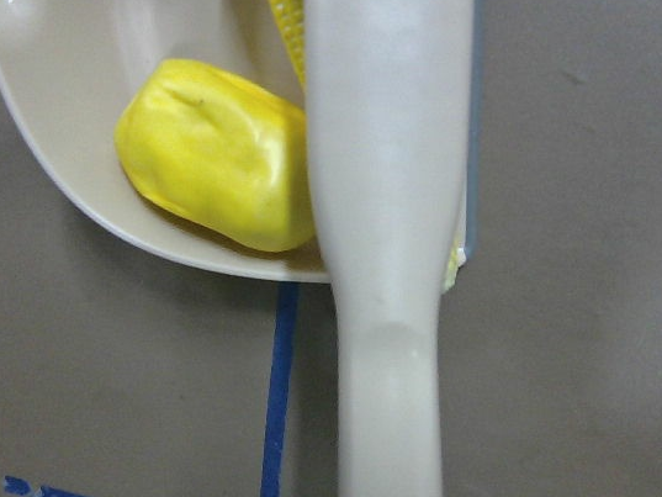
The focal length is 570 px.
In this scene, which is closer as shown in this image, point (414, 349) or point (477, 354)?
point (414, 349)

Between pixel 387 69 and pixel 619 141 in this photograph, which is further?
pixel 619 141

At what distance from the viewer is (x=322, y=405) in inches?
10.38

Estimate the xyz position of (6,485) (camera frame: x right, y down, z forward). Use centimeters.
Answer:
(-18.3, 13.3, 31.8)

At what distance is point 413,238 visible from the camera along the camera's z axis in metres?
0.139

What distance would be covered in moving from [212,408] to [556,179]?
0.620ft

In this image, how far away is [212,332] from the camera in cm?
27.4

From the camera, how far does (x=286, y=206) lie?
0.204 metres

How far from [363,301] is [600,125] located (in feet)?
0.457

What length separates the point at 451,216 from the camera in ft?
0.473

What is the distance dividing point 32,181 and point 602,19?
0.884 feet

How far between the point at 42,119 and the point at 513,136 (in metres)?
0.185

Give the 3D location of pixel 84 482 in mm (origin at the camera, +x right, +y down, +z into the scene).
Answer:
(-132, 126, 304)

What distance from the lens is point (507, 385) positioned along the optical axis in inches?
9.48

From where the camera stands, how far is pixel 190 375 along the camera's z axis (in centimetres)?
27.9

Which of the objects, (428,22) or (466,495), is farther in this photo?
(466,495)

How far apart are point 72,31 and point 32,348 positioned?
164 millimetres

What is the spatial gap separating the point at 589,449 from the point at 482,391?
0.049m

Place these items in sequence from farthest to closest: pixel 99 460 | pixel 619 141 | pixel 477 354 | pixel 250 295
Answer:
pixel 99 460 → pixel 250 295 → pixel 477 354 → pixel 619 141

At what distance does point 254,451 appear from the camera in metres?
0.275

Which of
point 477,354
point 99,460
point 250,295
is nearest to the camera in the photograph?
point 477,354

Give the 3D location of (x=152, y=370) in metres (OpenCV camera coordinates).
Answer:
(-0.089, 0.061, 0.285)

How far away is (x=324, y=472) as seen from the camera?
10.53 inches
